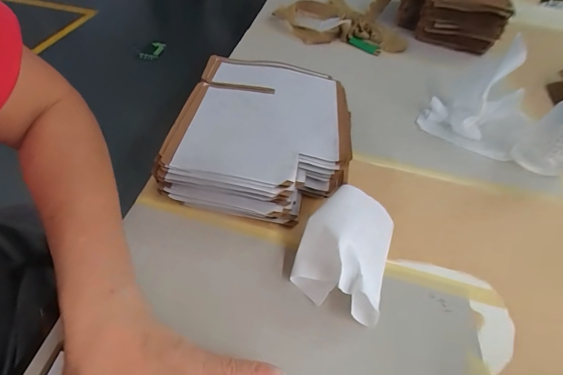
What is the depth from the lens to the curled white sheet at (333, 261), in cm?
31.5
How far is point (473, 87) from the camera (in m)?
0.42
